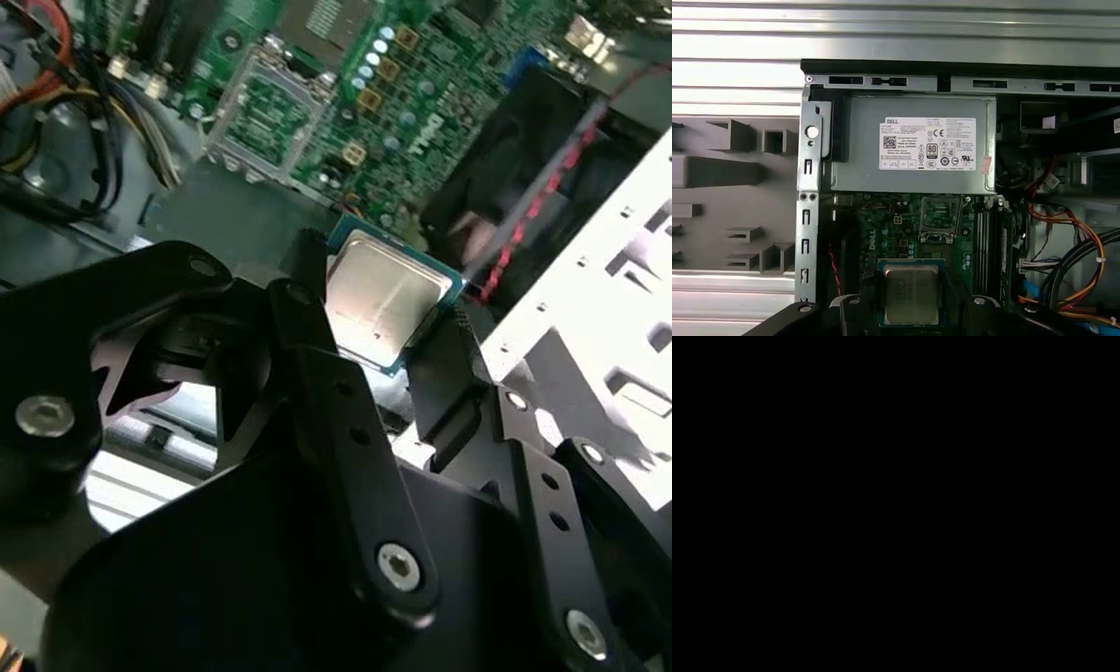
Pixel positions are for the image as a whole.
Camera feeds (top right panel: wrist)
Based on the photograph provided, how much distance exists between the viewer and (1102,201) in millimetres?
265

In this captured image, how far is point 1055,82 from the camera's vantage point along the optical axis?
0.702 ft

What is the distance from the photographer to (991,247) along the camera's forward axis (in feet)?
1.167

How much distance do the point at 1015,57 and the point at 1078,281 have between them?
318 mm

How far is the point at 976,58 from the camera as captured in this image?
0.386 m

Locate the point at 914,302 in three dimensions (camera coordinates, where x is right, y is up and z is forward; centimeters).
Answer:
(0.9, -7.1, 14.9)

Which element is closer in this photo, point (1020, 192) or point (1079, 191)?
point (1020, 192)

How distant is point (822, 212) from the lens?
22.2 centimetres

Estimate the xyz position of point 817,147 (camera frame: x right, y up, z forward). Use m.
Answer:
(-0.060, 0.018, 0.209)

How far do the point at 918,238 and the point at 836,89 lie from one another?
22.1cm

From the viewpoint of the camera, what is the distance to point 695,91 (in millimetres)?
387

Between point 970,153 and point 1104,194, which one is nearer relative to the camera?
point 970,153

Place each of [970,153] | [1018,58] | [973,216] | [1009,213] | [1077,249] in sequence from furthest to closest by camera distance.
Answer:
[1018,58], [973,216], [1009,213], [1077,249], [970,153]

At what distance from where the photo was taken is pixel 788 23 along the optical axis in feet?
1.275

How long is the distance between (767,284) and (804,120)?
0.277 m

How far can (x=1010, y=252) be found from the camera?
324 mm

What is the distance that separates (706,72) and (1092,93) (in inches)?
18.23
